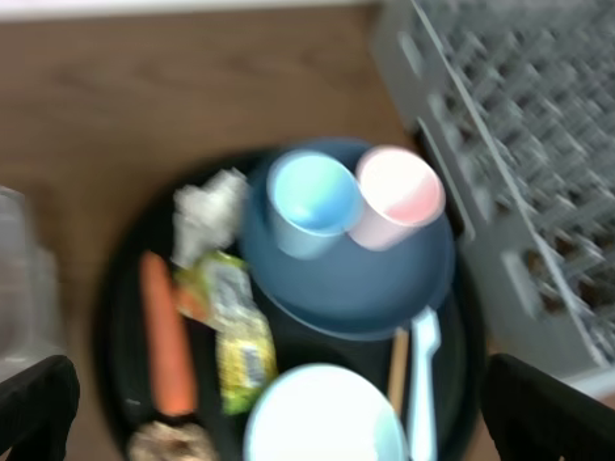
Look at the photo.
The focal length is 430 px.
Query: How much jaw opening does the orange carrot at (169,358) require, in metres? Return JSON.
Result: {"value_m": 0.033}
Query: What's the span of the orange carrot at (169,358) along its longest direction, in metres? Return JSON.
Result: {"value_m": 0.137}
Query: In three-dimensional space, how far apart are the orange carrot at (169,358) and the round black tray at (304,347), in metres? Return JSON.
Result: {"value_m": 0.121}
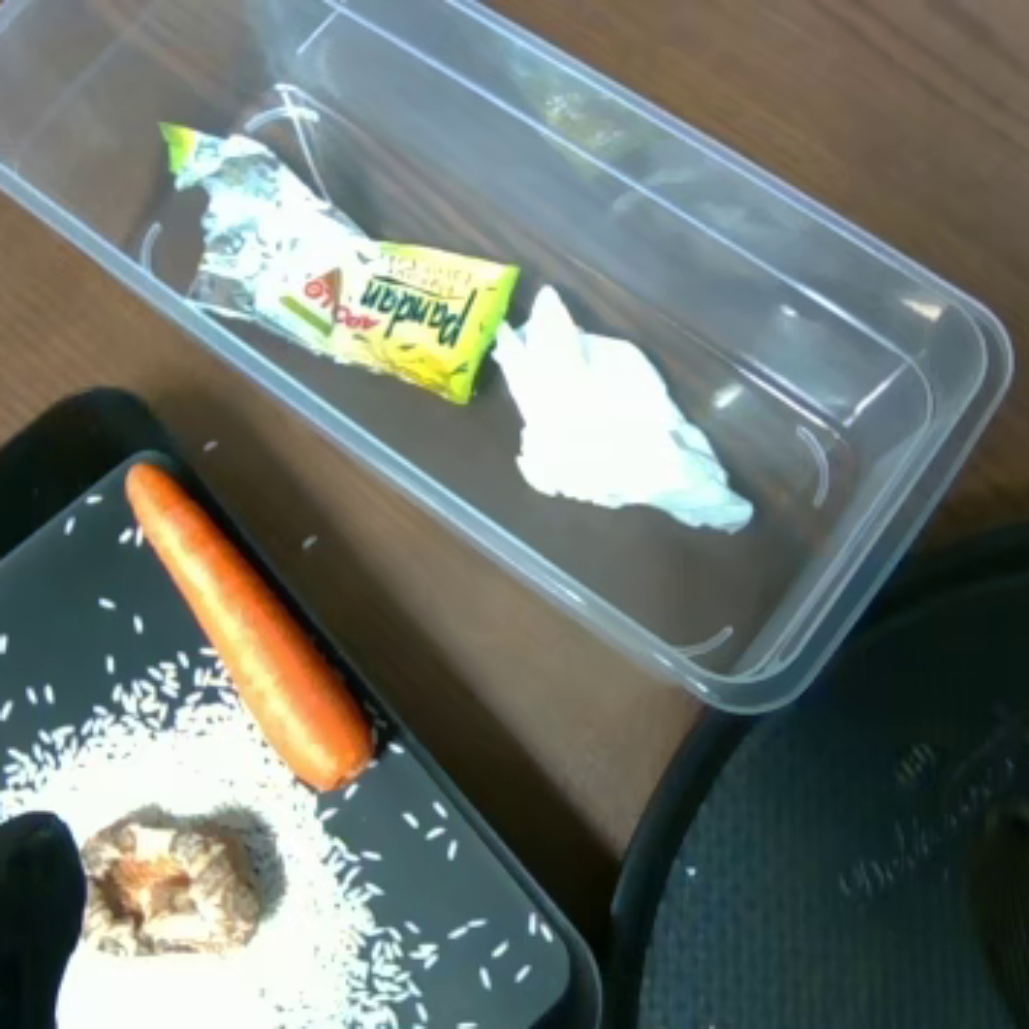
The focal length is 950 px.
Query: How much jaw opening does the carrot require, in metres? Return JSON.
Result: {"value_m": 0.026}
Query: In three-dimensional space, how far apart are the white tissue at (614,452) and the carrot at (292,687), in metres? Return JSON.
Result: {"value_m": 0.130}
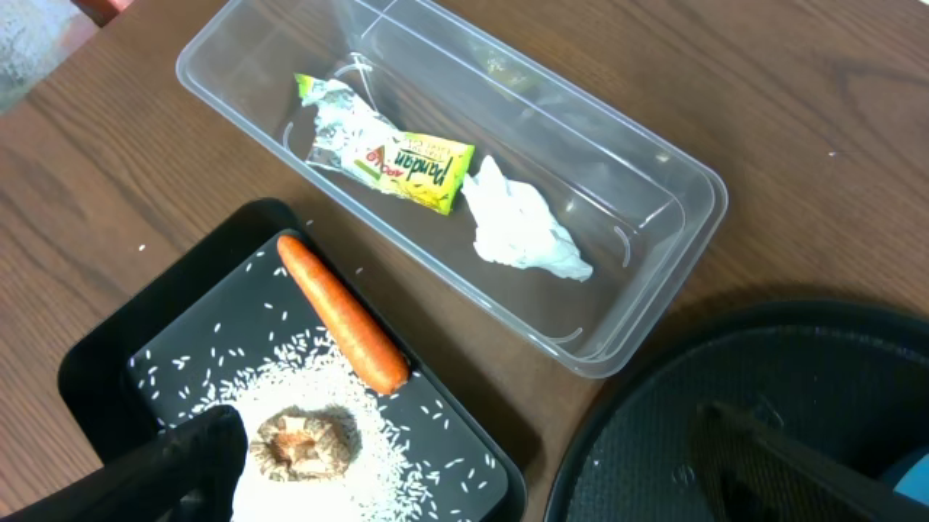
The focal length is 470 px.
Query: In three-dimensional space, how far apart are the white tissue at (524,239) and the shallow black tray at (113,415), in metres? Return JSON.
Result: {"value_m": 0.309}
